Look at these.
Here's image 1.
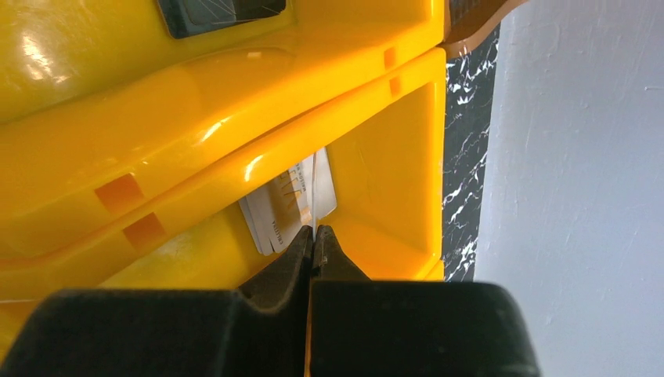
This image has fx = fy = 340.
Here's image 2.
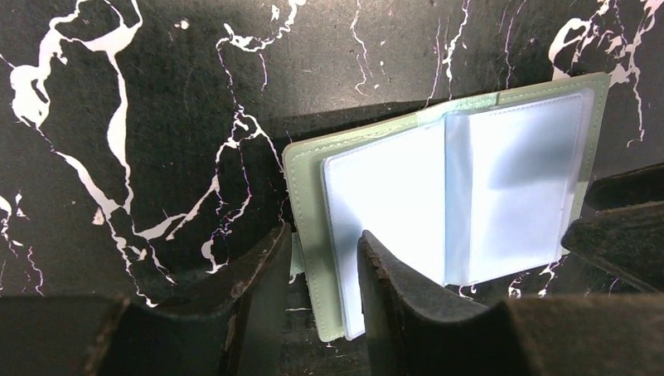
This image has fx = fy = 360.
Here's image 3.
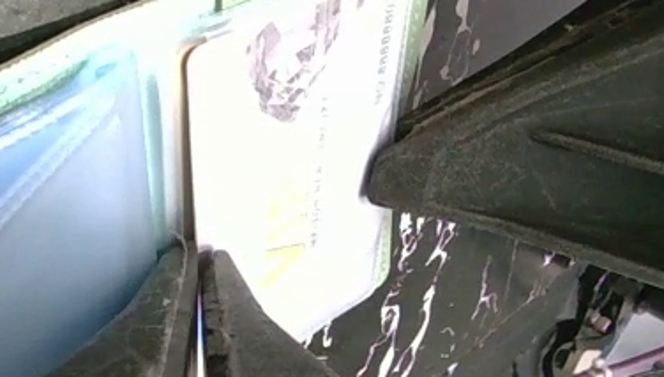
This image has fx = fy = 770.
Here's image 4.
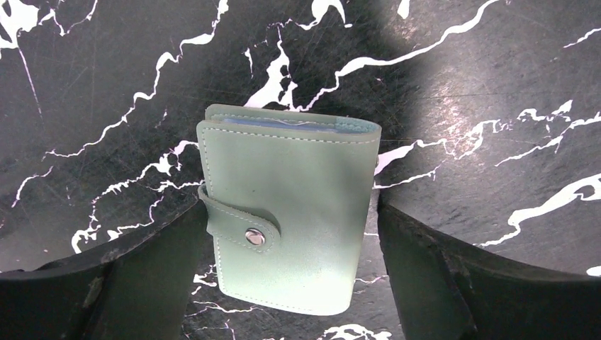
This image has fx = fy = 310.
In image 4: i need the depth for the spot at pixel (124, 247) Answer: Depth: 0.09 m.
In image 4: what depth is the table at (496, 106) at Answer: Roughly 0.12 m from the viewpoint.
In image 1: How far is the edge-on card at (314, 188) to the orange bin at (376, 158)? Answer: The distance is about 0.05 m.
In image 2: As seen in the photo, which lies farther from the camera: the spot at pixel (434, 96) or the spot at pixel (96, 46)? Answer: The spot at pixel (434, 96) is the farther one.
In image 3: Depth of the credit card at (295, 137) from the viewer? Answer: Roughly 0.15 m from the viewpoint.
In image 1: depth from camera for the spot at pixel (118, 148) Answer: It's roughly 0.08 m from the lens.
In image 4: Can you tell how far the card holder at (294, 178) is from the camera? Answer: Somewhere near 0.12 m.
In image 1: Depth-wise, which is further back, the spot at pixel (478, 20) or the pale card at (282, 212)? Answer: My answer is the spot at pixel (478, 20).
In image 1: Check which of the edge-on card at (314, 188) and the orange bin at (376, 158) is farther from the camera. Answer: I think the edge-on card.
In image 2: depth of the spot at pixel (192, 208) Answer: It's roughly 0.15 m from the lens.
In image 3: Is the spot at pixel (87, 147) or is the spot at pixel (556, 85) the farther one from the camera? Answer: Farther: the spot at pixel (556, 85)
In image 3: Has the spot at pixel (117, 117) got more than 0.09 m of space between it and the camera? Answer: Yes.
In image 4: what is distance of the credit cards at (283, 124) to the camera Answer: It's roughly 0.12 m from the lens.
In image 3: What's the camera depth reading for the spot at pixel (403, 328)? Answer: About 0.26 m.
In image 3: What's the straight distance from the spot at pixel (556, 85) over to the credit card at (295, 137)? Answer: Roughly 0.05 m in a straight line.
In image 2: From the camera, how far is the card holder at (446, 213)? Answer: Its depth is about 0.18 m.
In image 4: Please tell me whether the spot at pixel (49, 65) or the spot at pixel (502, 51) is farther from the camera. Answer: The spot at pixel (49, 65), I'd say.
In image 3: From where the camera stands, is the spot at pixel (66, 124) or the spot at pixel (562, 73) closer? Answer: The spot at pixel (66, 124).
